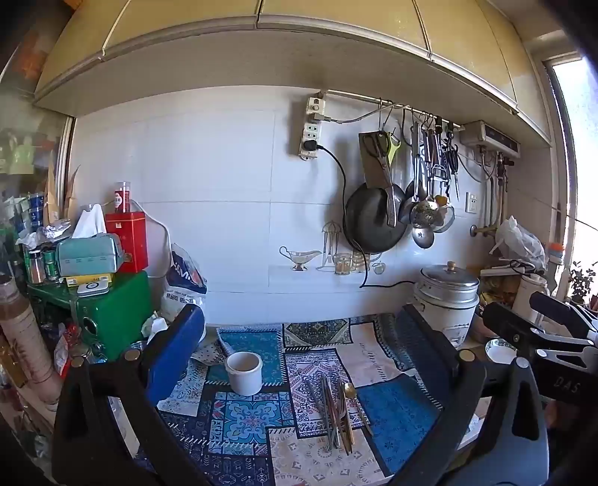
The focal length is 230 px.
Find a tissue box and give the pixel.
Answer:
[87,252]

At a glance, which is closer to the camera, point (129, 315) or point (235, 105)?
point (129, 315)

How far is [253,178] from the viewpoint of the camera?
2.179 feet

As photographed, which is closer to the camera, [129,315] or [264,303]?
[129,315]

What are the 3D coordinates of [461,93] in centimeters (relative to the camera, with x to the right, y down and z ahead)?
(47.5, -43.5, 44.3)

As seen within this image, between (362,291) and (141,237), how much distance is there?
0.772 m

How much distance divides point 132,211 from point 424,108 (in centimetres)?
106.2

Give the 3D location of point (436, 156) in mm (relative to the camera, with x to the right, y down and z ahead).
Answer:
(447, -275, 619)

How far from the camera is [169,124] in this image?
59.1 centimetres

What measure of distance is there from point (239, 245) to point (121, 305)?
1.334 feet

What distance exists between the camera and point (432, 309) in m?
0.607

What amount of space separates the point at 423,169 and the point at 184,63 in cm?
77.2

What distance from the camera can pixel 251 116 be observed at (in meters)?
0.624

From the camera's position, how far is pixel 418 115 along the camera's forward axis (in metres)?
0.629

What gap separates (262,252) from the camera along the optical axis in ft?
2.326

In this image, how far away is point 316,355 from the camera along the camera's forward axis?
0.667 m

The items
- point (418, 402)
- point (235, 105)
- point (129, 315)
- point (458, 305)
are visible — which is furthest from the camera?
point (235, 105)

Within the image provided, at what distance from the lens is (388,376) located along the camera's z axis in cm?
55.2

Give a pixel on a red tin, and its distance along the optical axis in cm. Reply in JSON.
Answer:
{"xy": [126, 239], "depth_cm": 55.6}
